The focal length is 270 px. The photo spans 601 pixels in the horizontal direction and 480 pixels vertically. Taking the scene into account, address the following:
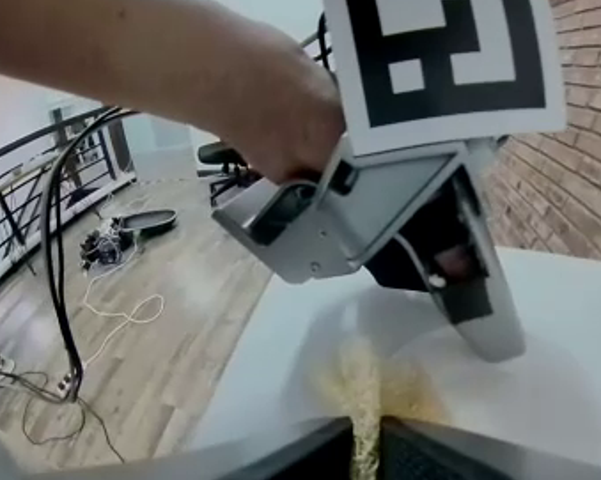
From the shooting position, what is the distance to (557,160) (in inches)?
22.11

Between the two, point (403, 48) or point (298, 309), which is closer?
point (403, 48)

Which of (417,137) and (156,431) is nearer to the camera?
(417,137)

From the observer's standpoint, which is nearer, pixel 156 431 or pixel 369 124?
pixel 369 124

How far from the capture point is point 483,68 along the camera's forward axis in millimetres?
70

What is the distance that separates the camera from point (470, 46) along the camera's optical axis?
0.070m

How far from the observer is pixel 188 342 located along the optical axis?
1.118 m

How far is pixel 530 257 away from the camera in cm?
21.0

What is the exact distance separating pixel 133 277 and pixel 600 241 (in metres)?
2.117

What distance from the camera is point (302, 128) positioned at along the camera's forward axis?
0.124 metres

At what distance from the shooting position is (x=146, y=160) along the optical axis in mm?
3420

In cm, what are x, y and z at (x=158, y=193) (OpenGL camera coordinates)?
(-152.9, 51.7, -287.0)

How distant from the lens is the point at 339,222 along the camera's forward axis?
0.362 ft

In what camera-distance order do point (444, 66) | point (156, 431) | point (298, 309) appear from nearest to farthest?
point (444, 66), point (298, 309), point (156, 431)

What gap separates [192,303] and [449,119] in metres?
1.434

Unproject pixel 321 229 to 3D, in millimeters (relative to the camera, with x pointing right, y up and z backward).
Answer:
(10, 5, -134)

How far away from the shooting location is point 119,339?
118.3cm

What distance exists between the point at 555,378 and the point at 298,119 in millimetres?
213

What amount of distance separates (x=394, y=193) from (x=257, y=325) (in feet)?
0.438

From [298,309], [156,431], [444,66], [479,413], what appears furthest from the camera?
[156,431]

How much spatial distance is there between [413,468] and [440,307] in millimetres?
82

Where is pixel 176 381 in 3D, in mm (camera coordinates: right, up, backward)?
(-514, -533, -955)

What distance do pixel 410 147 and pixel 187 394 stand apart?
1.122 metres
